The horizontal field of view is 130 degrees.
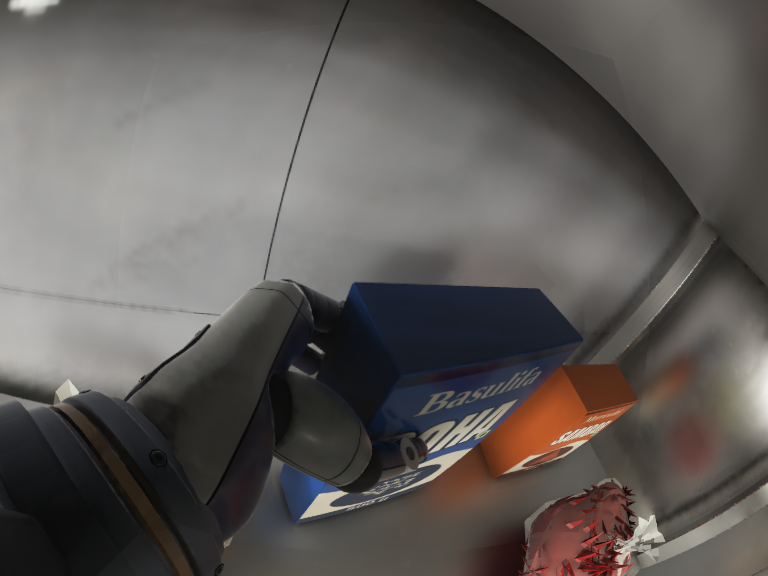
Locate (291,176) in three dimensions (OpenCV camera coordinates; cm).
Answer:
(-5.2, -6.3, 17.9)

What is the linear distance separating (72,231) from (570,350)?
32.2cm

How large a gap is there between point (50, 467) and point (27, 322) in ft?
0.945

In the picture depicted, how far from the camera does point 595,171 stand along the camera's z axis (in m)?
0.234

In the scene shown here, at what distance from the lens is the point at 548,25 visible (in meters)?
0.098

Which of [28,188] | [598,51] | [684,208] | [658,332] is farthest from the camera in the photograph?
[658,332]

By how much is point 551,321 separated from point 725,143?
13.7 cm

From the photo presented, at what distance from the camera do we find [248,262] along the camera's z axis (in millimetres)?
209

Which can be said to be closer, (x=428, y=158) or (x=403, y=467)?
(x=403, y=467)

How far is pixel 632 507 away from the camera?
15.69 inches

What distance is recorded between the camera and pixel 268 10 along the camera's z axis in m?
0.114

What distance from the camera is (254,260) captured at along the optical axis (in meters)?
0.210

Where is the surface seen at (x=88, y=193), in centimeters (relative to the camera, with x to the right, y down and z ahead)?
(-17.3, -5.5, 14.0)

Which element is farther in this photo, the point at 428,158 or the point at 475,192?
the point at 475,192

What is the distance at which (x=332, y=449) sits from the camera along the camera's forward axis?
0.314 ft

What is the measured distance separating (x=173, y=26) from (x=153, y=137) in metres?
0.059

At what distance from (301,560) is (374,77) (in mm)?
359

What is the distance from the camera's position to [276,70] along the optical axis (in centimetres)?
13.6

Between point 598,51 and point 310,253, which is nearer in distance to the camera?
point 598,51

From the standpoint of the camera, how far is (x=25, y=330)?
6.89 inches

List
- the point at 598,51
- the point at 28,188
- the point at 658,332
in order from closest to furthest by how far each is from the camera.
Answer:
the point at 598,51, the point at 28,188, the point at 658,332

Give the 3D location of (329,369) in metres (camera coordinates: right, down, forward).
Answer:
(-0.027, 0.040, 0.161)

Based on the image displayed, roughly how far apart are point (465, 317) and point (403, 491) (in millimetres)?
226
